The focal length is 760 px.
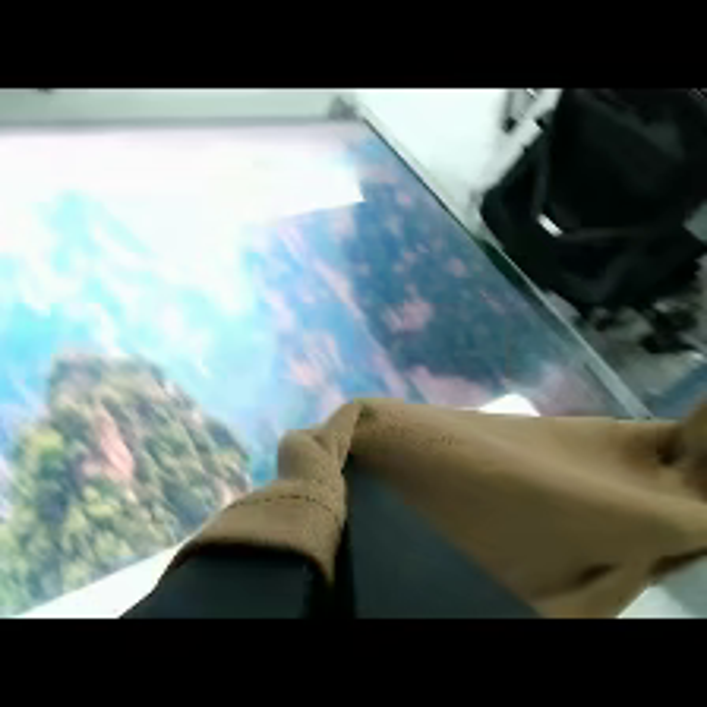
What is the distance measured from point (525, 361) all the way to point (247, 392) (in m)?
0.488

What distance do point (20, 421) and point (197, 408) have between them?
175 mm

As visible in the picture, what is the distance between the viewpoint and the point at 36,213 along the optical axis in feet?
2.845

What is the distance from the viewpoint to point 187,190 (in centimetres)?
101.8

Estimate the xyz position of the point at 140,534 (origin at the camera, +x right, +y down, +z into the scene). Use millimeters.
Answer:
(-169, 151, 677)

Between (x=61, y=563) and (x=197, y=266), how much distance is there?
0.420 m

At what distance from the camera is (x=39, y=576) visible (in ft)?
2.016

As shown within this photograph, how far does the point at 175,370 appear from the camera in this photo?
81.2 centimetres

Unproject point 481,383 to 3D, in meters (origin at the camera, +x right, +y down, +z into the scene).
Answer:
(0.211, 0.025, 1.053)

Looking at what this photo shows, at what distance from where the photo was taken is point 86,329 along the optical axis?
0.793 metres

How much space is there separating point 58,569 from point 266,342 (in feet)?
1.219

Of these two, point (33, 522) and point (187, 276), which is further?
point (187, 276)

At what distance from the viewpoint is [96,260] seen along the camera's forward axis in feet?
2.829

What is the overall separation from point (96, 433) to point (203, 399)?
12.6 centimetres

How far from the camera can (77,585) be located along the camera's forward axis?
62.5 cm

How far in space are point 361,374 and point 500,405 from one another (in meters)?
0.228

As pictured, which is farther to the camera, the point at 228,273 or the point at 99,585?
the point at 228,273

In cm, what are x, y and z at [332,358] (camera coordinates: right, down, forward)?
(0.4, -0.9, 93.8)

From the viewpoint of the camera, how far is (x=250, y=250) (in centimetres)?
99.6

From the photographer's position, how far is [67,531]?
646 millimetres
